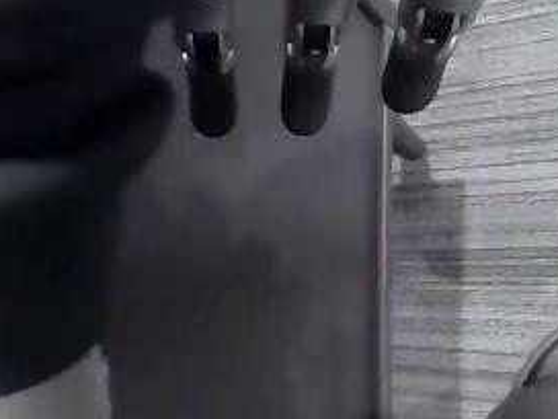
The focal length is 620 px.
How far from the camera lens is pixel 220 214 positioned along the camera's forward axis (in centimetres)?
23.2

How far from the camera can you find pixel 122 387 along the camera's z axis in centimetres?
17.4

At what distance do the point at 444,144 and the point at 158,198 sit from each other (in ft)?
1.70

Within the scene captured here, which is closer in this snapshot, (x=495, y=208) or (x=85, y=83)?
(x=85, y=83)

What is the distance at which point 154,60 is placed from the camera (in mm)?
191

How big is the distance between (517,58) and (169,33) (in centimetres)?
53.0

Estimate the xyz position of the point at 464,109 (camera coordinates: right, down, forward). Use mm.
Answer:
(184, -98, 664)

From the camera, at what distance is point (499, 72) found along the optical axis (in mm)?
653

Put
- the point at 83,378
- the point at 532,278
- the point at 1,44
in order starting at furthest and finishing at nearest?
the point at 532,278
the point at 83,378
the point at 1,44

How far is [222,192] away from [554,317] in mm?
479

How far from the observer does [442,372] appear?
648mm

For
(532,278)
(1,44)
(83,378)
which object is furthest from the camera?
(532,278)

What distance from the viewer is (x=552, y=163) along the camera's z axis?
62.3 centimetres

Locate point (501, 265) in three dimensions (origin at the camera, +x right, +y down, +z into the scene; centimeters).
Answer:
(21.7, 5.7, 63.4)

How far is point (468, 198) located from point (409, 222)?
6.3 centimetres

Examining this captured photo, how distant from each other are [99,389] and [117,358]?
0.10 metres

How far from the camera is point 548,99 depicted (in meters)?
0.63

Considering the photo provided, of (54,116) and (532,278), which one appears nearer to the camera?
(54,116)

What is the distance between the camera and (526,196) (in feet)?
2.07

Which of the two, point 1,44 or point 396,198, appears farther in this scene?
point 396,198

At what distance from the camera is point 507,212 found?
63.6 cm

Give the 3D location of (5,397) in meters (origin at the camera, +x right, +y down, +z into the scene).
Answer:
(-0.028, 0.019, 0.060)

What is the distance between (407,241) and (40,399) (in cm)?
63.4
